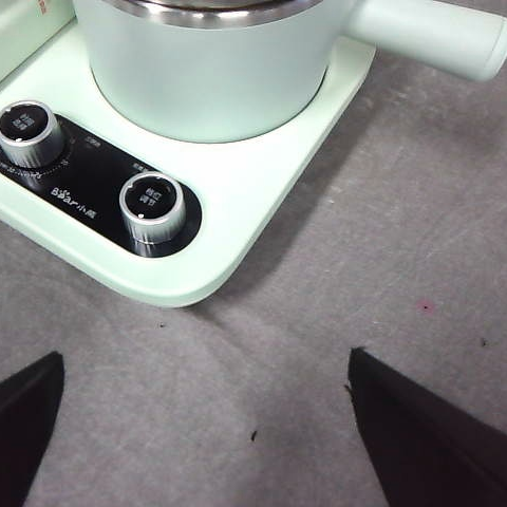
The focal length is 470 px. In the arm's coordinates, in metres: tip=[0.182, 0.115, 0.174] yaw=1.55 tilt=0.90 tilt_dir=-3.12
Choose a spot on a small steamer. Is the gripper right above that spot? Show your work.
Small steamer: at (207, 74)
Where the gripper would land: (218, 453)
Offset right in the picture: about -0.002 m
Offset up in the picture: about 0.158 m
Picture right, in the arm's axes = (cos(yaw), sin(yaw)) = (cos(1.55), sin(1.55)) = (0.021, 1.000)
Picture up, in the arm's axes = (-sin(yaw), cos(yaw)) = (-1.000, 0.021)
Move = offset right * picture right + offset up * picture up = -0.002 * (0.021, 1.000) + 0.158 * (-1.000, 0.021) = (-0.158, 0.001) m
Goal = tip + move = (0.182, 0.115) + (-0.158, 0.001) = (0.024, 0.116) m
Distance to move = sqrt((-0.158)^2 + 0.001^2) = 0.158 m
Lined up (within 0.02 m)? 0.158 >= 0.02, so no
